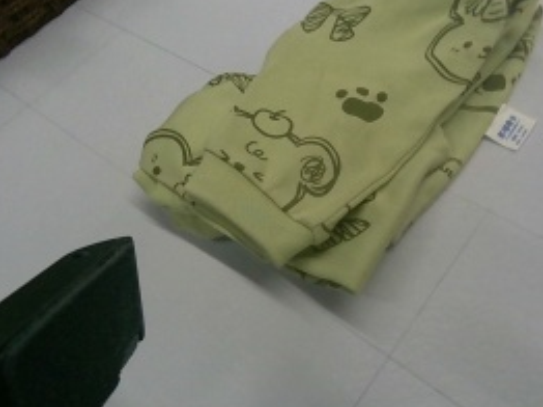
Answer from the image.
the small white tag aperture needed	0.02 metres
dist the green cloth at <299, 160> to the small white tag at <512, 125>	0.13 metres
